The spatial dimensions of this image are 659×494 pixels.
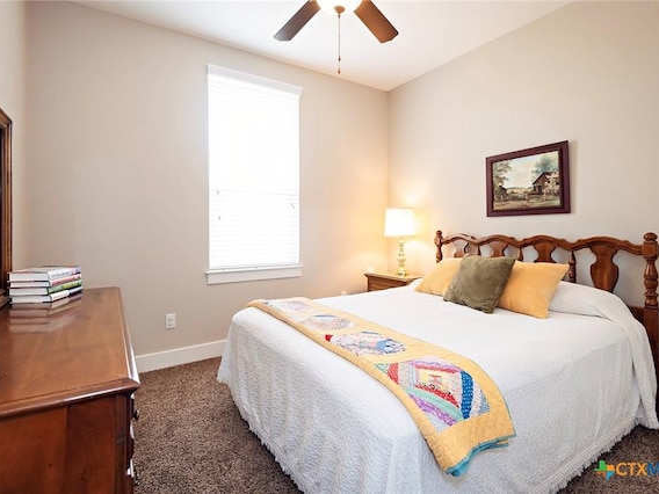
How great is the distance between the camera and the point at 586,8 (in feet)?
8.18

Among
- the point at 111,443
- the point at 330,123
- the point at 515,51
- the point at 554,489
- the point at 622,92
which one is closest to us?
the point at 111,443

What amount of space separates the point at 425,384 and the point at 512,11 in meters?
2.85

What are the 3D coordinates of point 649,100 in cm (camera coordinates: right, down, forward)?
(200, -92, 224)

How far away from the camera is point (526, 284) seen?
7.54 ft

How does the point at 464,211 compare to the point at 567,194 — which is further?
the point at 464,211

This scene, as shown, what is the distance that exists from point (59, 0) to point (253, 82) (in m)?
1.46

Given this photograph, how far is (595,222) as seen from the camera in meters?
2.48

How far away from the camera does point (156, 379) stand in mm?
2678

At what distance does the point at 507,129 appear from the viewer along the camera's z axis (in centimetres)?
298

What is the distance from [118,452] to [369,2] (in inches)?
86.7

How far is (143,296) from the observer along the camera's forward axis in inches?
110

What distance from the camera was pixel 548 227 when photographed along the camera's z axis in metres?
2.74

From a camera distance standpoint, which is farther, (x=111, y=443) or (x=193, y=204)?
(x=193, y=204)

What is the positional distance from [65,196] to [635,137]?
389 centimetres

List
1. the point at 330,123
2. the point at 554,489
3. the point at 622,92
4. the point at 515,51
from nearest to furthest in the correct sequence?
the point at 554,489 → the point at 622,92 → the point at 515,51 → the point at 330,123

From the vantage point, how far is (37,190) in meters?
2.41

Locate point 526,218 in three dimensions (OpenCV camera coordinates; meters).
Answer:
(1.59, -0.23, 2.88)

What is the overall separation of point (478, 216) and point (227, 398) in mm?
2578

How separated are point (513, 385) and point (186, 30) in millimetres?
3338

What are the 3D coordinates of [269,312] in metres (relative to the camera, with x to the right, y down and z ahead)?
(-0.36, 0.39, 2.10)

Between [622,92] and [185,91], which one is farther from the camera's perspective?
[185,91]

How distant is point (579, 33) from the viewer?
99.9 inches
